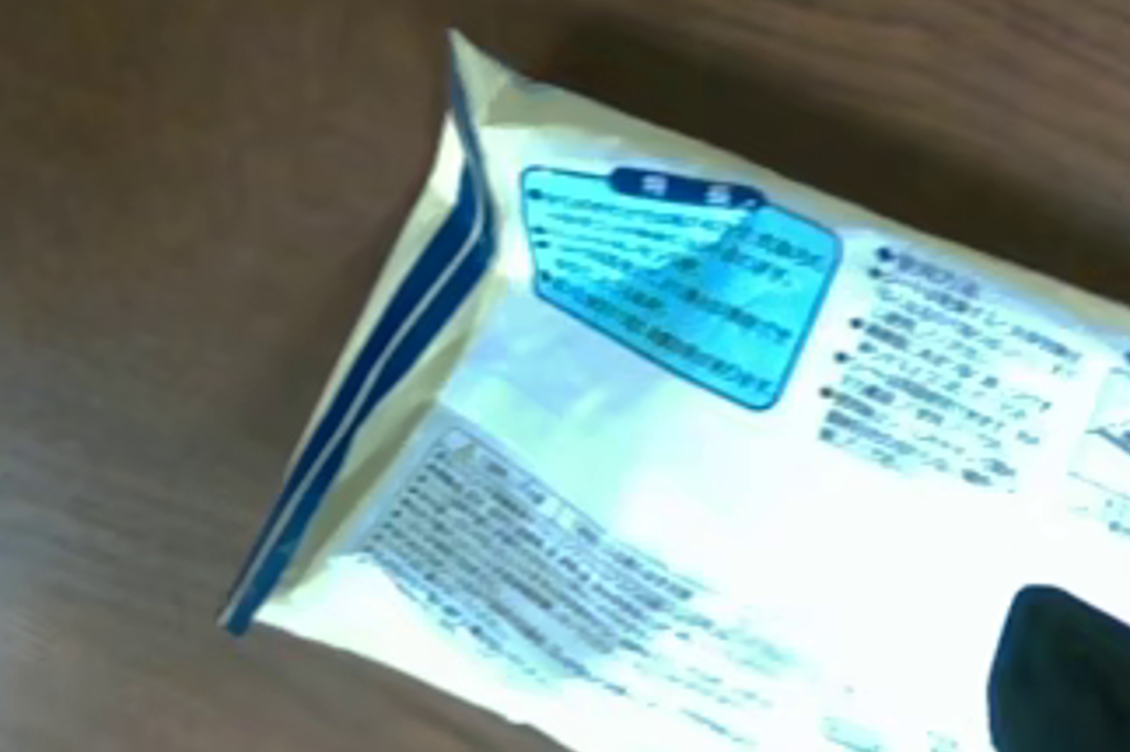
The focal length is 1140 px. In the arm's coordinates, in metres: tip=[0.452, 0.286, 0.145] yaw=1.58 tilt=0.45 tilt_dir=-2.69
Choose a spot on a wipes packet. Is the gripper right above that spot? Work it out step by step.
Wipes packet: pixel (725, 431)
Where the gripper would land: (574, 401)
Offset right in the image: about 0.027 m
Offset up in the image: about -0.004 m
Image right, in the arm's axes = (cos(yaw), sin(yaw)) = (cos(1.58), sin(1.58)) = (-0.009, 1.000)
Image up, in the arm's axes = (-sin(yaw), cos(yaw)) = (-1.000, -0.009)
Move = offset right * image right + offset up * image up = 0.027 * (-0.009, 1.000) + (-0.004) * (-1.000, -0.009) = (0.004, 0.027) m
New position = tip + move = (0.452, 0.286) + (0.004, 0.027) = (0.456, 0.313) m
Length of the move = sqrt(0.004^2 + 0.027^2) = 0.027 m
Lined up (within 0.02 m)? 0.027 >= 0.02, so no
